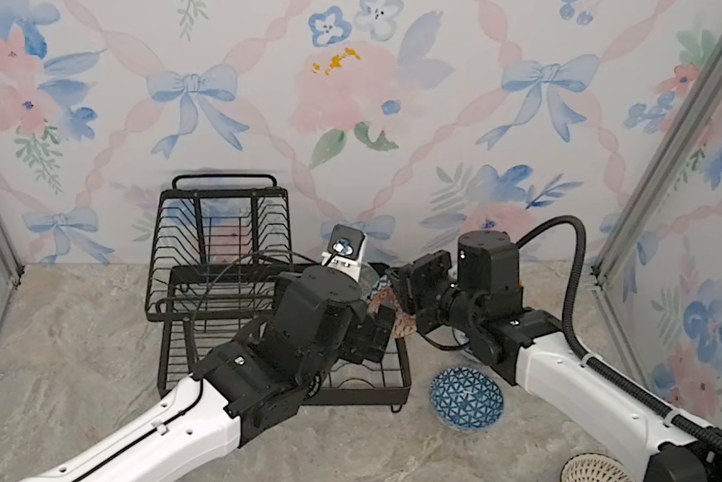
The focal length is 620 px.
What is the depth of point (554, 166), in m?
1.076
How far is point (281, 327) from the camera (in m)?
0.556
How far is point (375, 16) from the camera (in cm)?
89.4
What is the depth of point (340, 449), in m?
0.983
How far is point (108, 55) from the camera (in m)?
0.935
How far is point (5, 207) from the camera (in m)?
1.145
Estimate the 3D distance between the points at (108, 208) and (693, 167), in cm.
100.2
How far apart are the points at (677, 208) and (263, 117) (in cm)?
71.8
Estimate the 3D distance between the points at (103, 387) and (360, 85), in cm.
65.0
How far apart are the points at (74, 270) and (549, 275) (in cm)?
93.7
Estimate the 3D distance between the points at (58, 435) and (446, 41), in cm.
85.4
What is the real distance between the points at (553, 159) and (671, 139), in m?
0.178
